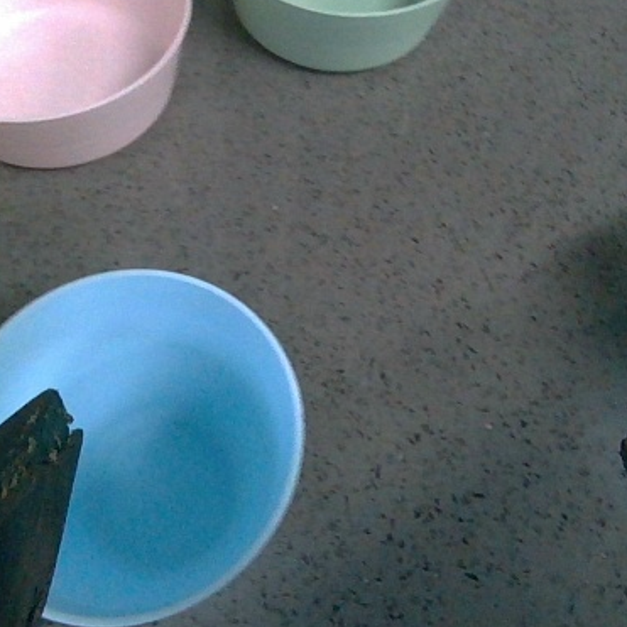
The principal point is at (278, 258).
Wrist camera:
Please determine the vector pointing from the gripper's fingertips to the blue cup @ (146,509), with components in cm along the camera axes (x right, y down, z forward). (-5.1, 5.9, 11.4)
